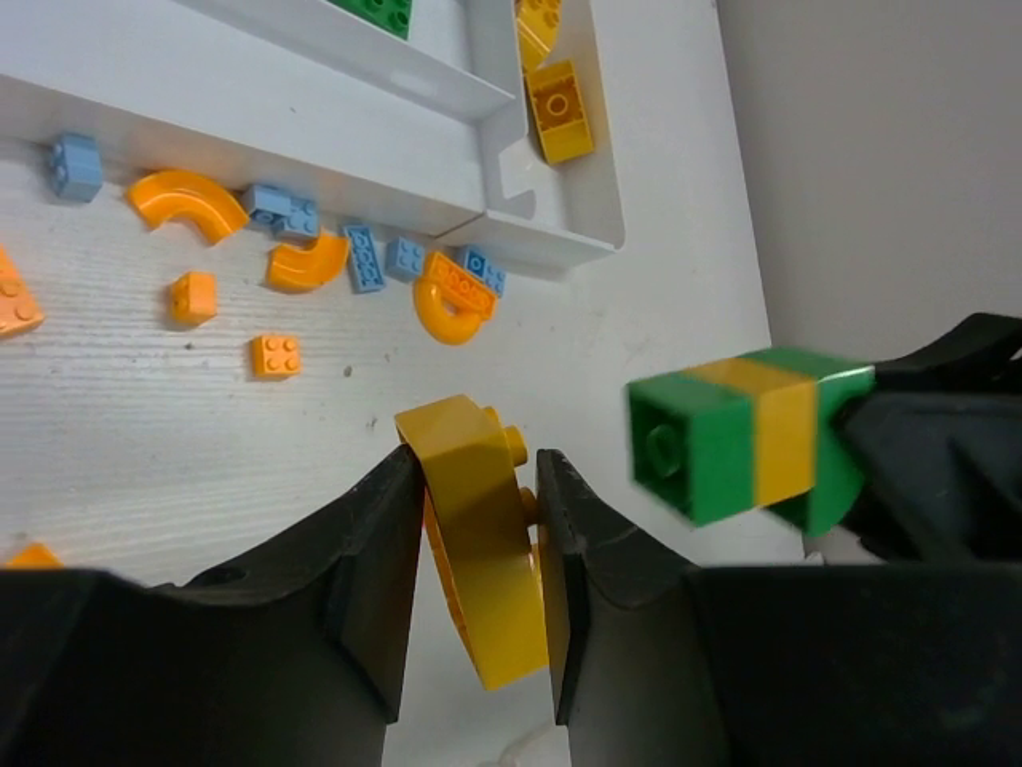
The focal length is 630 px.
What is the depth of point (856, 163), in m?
0.69
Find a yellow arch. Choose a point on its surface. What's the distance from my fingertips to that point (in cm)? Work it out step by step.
Where the fingertips would meet: pixel (489, 460), depth ≈ 14.9 cm
Yellow arch: pixel (475, 560), depth ≈ 14.2 cm
Forward = object depth - fingertip depth = 14.2 - 14.9 = -0.7 cm
Right of the fingertips ≈ -0.3 cm
Down from the fingertips ≈ 2.2 cm
Distance = √(forward² + right² + down²) = √((-0.7)² + (-0.3)² + 2.2²) = 2.3 cm
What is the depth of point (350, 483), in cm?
28.1
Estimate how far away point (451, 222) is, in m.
0.32
